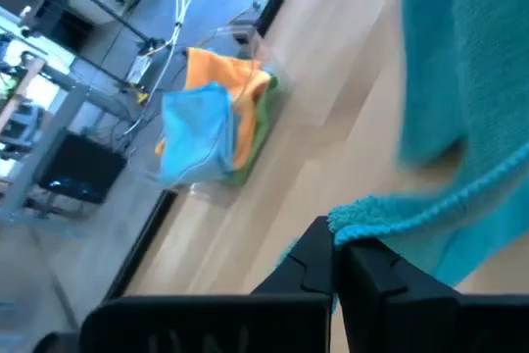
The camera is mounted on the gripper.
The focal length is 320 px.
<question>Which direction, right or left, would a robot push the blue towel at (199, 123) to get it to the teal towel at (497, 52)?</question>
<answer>right</answer>
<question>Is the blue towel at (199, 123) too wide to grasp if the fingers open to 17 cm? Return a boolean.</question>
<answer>False</answer>
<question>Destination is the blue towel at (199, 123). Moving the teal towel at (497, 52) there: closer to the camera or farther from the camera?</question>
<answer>farther</answer>
